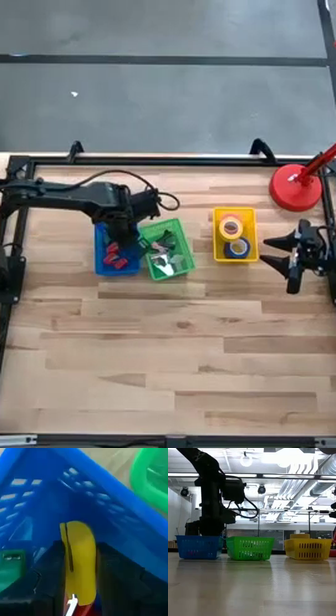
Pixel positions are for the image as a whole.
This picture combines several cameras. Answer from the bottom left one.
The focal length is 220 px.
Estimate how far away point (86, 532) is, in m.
0.103
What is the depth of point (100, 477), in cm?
6.4
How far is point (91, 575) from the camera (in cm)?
9.9
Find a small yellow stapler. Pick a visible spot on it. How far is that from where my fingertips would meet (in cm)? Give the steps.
Where the fingertips would meet: pixel (80, 556), depth: about 11.0 cm
Small yellow stapler: pixel (78, 546), depth: about 9.9 cm
Forward = object depth - fingertip depth = 9.9 - 11.0 = -1.1 cm
Right of the fingertips: about -0.2 cm
Down from the fingertips: about -0.6 cm
Total distance = sqrt(forward^2 + right^2 + down^2) = sqrt((-1.1)^2 + (-0.2)^2 + (-0.6)^2) = 1.3 cm
